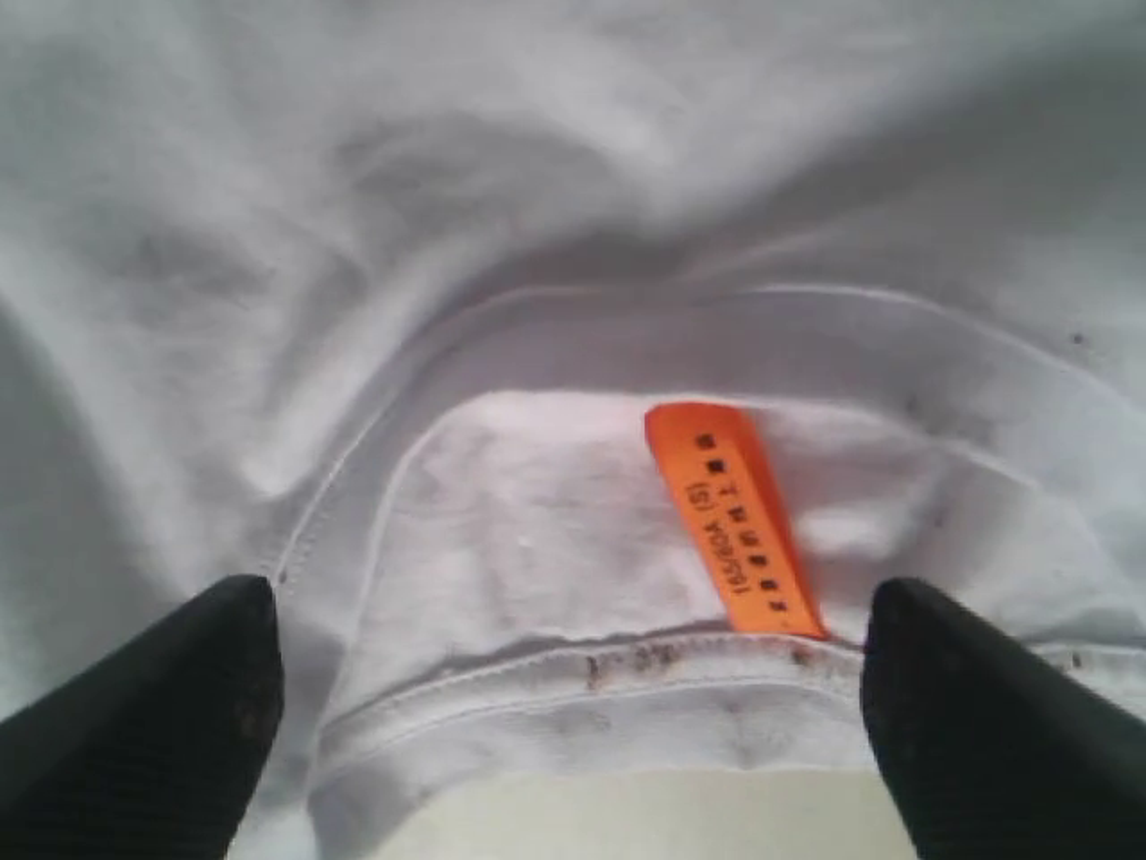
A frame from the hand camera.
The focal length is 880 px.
Would a 37 millimeters slot accommodate the orange neck tag at (731, 515) widthwise? -> yes
Depth estimate for the collar at (538, 305), please. -> From where the picture was taken, the collar at (538, 305) is about 145 millimeters away.
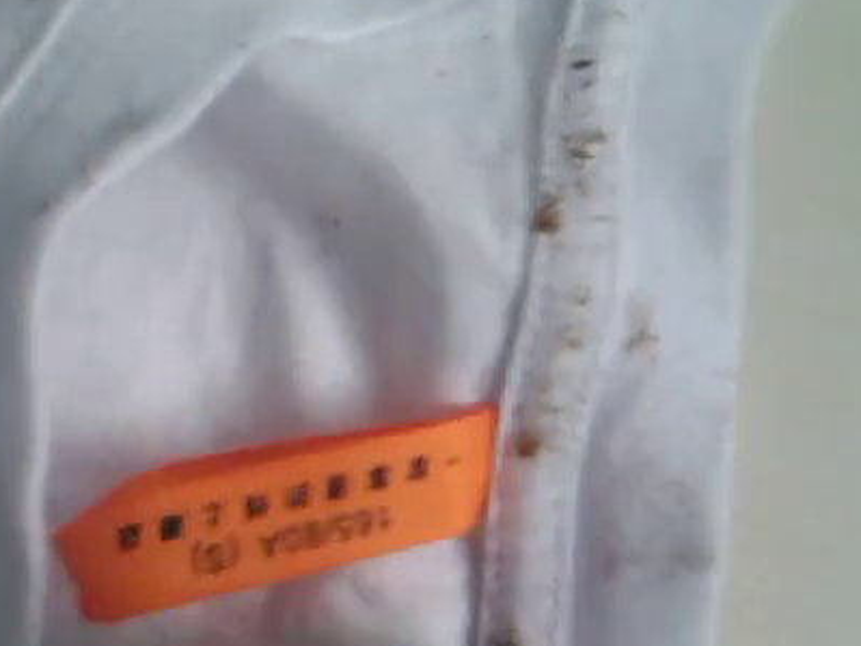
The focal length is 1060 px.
Would a 28 millimeters slot accommodate the tag at (275, 510) widthwise? -> yes
Depth estimate for the collar at (555, 377), please. -> From where the picture was taken, the collar at (555, 377) is about 123 millimeters away.
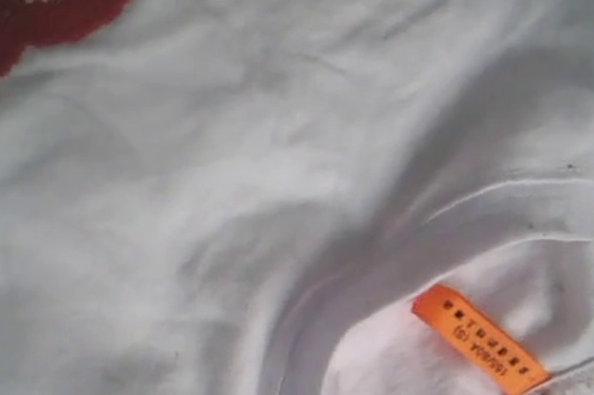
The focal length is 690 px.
Depth estimate for the orange tag at (476, 340), please. -> From where the picture was taken, the orange tag at (476, 340) is about 208 millimeters away.
